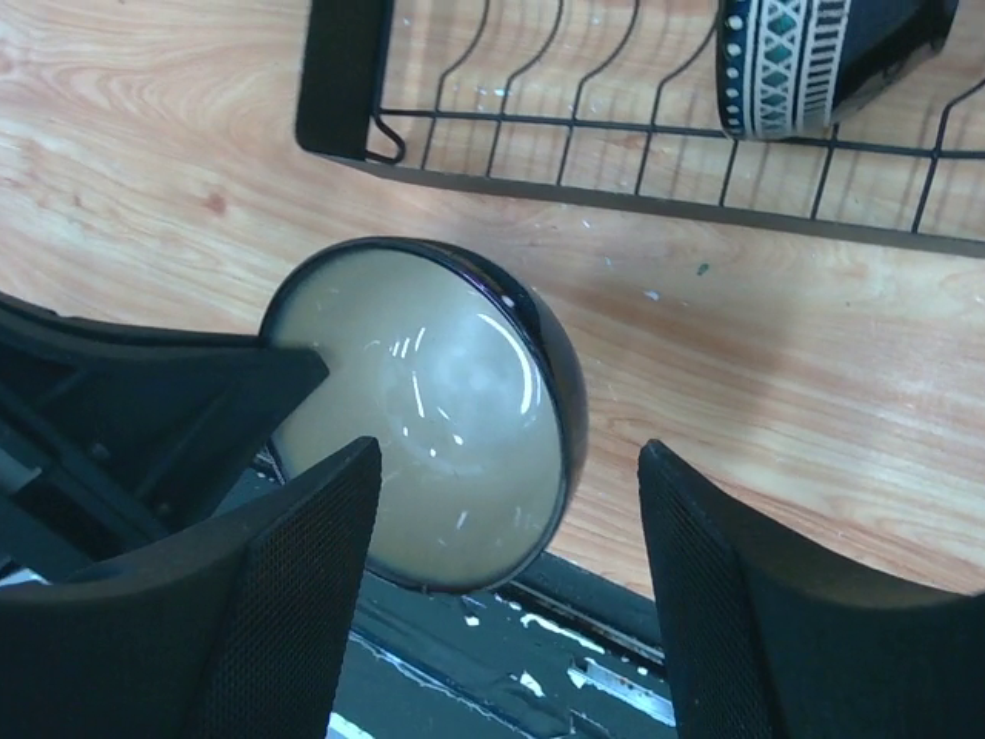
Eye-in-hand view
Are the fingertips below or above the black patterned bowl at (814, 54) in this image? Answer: below
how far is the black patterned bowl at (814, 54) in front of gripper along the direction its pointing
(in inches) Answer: 4.1
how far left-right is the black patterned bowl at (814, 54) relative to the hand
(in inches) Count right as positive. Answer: 3.3
